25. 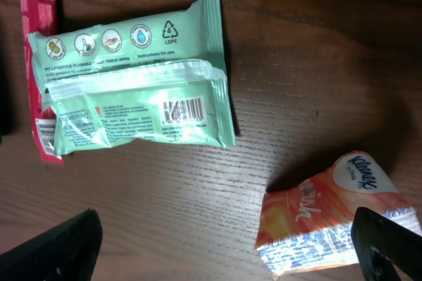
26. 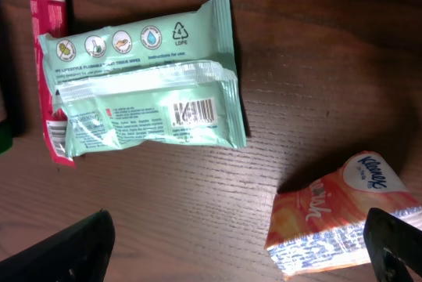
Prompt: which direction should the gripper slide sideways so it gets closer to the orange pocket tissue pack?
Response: Right

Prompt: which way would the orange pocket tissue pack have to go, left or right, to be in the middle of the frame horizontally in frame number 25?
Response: Left

